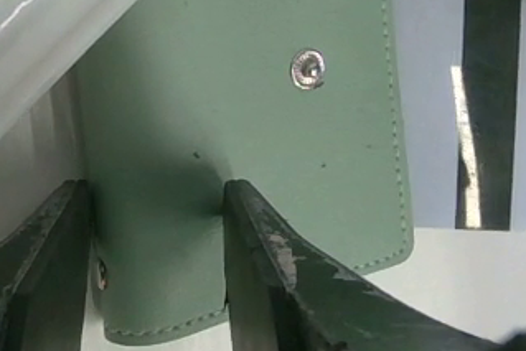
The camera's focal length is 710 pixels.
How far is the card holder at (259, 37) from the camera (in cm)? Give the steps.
Real span ≈ 7.1 cm
Edges: (76, 94), (397, 68)
Span in the image = √((397 − 76)² + (94 − 68)²) = 322 px
Distance from the camera = focal length × real span ÷ span in the image = 710 × 7.1 ÷ 322 = 15.7 cm
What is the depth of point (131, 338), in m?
0.146
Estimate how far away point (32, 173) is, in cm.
14.4
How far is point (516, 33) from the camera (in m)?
0.166
